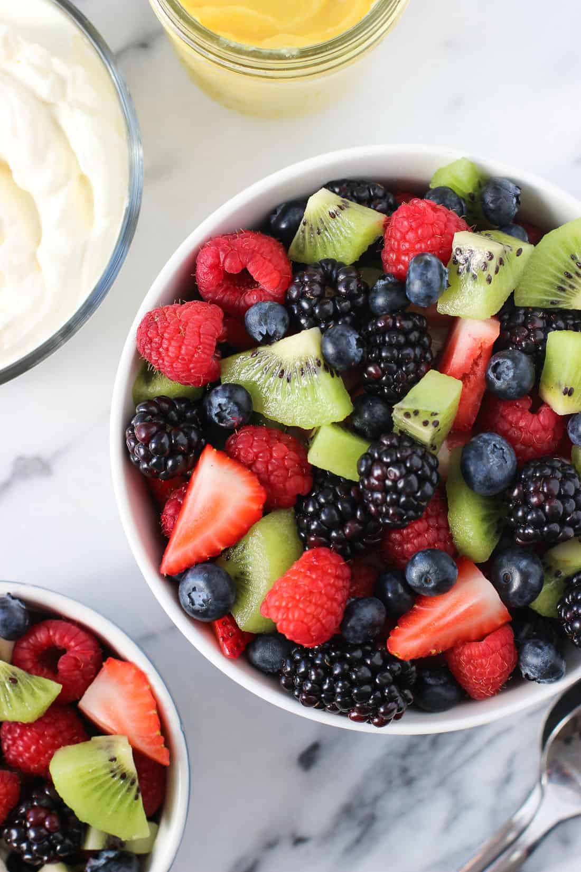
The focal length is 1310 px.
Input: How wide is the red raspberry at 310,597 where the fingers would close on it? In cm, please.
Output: approx. 1.8 centimetres
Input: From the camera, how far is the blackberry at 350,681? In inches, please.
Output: approx. 12.7 inches
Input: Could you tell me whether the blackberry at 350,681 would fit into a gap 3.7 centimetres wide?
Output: yes
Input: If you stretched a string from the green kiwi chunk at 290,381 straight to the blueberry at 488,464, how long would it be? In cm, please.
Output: approx. 5.3 centimetres
